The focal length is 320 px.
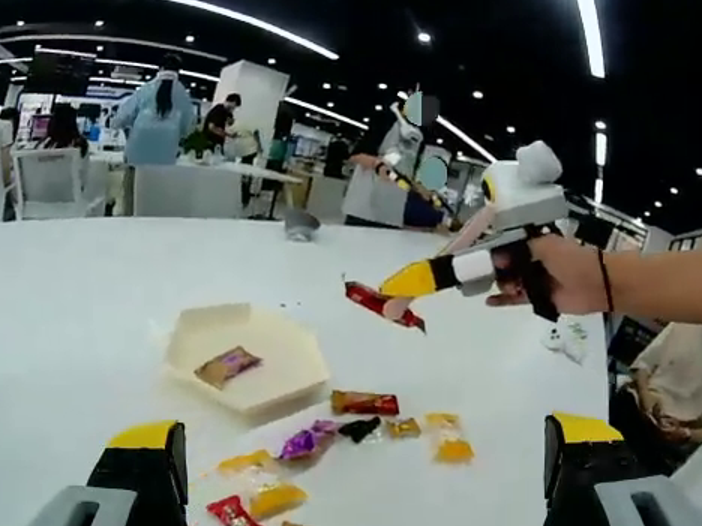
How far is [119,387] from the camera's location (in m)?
0.234

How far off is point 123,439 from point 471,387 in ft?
1.129

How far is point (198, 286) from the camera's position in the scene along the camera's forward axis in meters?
0.400

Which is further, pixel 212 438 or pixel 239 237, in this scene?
pixel 239 237

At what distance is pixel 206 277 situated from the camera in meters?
0.423

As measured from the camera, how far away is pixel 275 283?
0.441m

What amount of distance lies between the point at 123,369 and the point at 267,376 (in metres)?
0.158

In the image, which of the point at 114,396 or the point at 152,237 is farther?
the point at 152,237

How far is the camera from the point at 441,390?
0.319m

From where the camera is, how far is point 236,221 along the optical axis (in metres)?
0.605

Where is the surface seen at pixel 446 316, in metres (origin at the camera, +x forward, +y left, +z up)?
(0.443, -0.138, -0.078)

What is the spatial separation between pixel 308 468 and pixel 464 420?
0.165 metres

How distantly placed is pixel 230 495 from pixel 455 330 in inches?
13.59

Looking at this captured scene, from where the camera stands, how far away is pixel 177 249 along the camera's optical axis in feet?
1.550

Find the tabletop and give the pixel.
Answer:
[51, 292]

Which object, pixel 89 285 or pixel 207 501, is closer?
pixel 207 501

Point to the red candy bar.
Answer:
(374, 303)

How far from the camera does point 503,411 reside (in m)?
0.297

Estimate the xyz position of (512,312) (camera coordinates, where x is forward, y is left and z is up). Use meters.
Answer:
(0.485, -0.272, -0.082)
